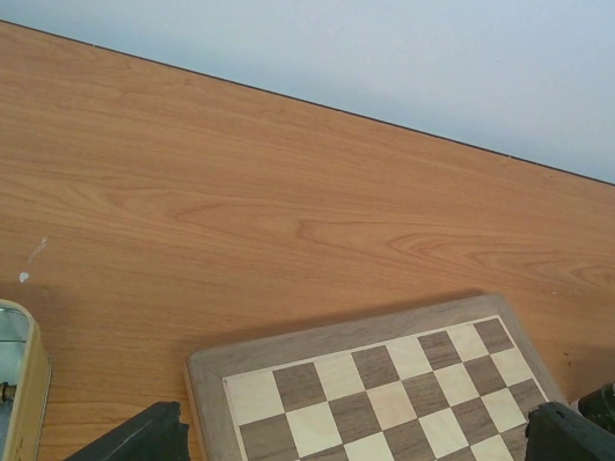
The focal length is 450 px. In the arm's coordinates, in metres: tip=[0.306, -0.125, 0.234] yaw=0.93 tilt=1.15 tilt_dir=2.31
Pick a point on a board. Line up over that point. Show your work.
Board: at (370, 429)
Going straight down, the gripper lands: below the image
Gap right in the image ≈ 0.086 m
Gap up in the image ≈ 0.074 m
Image right, in the arm's axes = (cos(yaw), sin(yaw)) = (cos(0.93), sin(0.93)) = (0.598, 0.802)
Image up, in the arm's axes = (-sin(yaw), cos(yaw)) = (-0.802, 0.598)
Move = gap right × image right + gap up × image up = 0.086 × (0.598, 0.802) + 0.074 × (-0.802, 0.598) = (-0.008, 0.113) m
New position = tip + move = (0.306, -0.125) + (-0.008, 0.113) = (0.298, -0.012) m
Length of the move = √((-0.008)² + 0.113²) = 0.113 m
Already lined up (within 0.02 m)? 0.113 ≥ 0.02, so no
